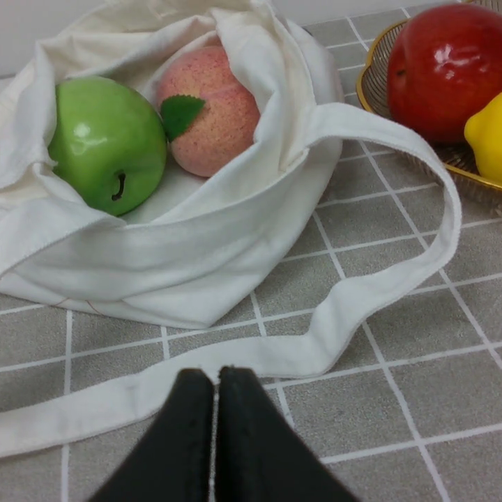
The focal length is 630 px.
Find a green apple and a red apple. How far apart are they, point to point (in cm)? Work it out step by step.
Green apple: pixel (104, 140), depth ≈ 33.2 cm
Red apple: pixel (456, 67), depth ≈ 34.6 cm
Gap in the image plane ≈ 19.5 cm
Depth gap = 34.6 − 33.2 = 1.4 cm
Distance = √(gap in the image plane² + depth gap²) = √(19.5² + 1.4²) = 19.6 cm
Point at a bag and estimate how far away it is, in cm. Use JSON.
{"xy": [171, 258], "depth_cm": 29.6}
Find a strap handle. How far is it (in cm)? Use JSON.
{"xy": [365, 306], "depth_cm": 28.0}
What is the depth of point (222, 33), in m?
0.35
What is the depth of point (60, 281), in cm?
30.4
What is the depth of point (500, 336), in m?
0.29
